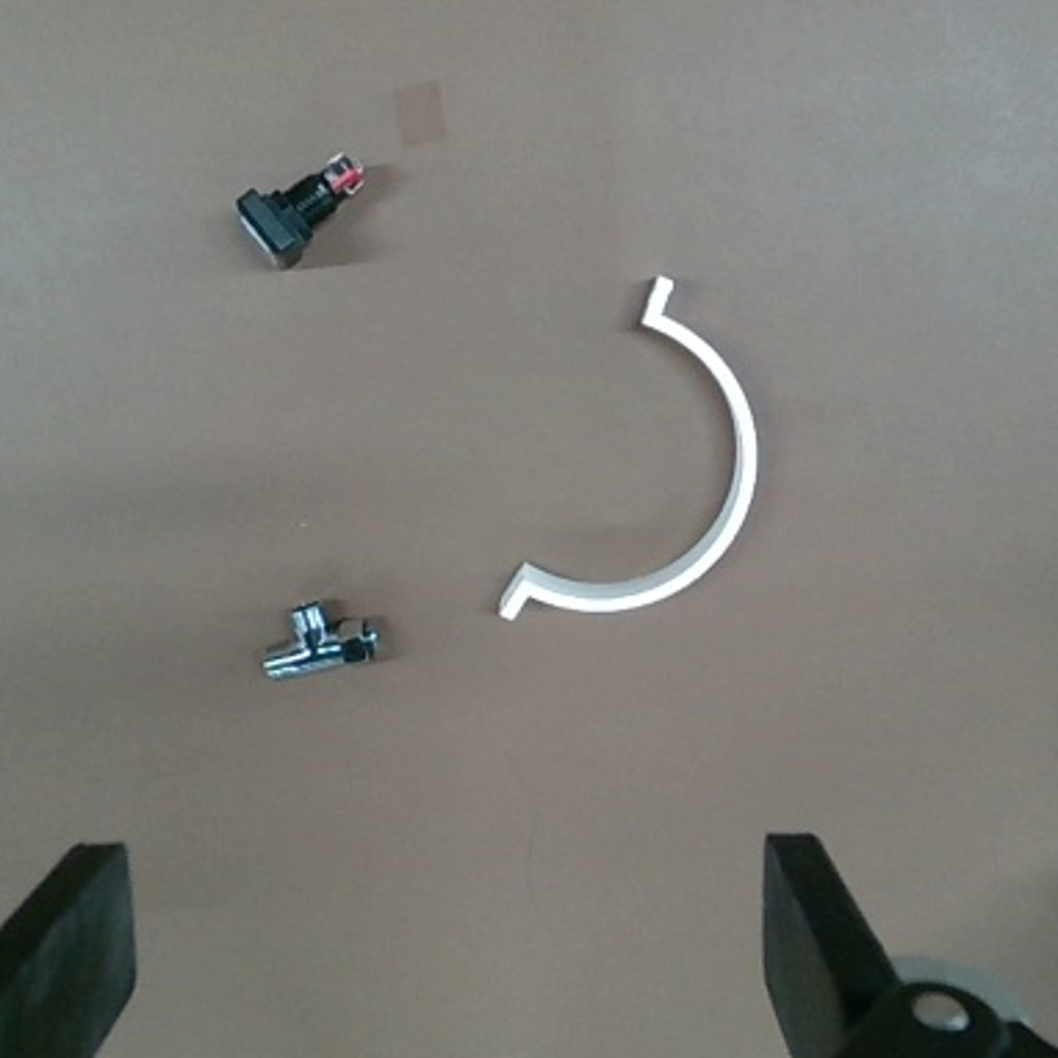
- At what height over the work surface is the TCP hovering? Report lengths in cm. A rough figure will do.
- 41 cm.
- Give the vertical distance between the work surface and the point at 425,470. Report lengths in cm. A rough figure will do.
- 0 cm.
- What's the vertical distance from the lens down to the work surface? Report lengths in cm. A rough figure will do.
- 56 cm.
